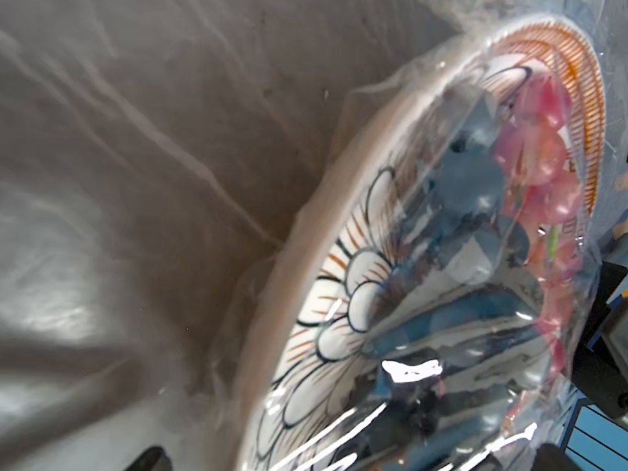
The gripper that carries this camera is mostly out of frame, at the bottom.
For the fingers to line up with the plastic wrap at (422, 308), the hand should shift 1.7 centimetres right.
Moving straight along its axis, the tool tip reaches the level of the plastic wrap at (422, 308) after 2.6 centimetres.
